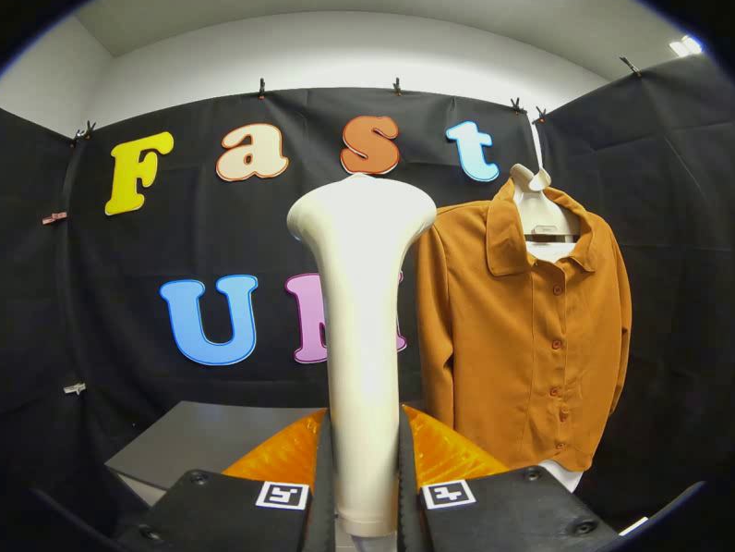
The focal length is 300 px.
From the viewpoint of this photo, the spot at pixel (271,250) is 90 cm away.
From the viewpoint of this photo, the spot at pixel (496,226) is 42 cm away.
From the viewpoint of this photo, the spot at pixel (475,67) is 107 cm away.
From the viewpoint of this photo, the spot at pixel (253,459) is 8 cm away.
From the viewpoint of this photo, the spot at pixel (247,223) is 87 cm away.
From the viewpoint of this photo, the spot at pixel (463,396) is 40 cm away.
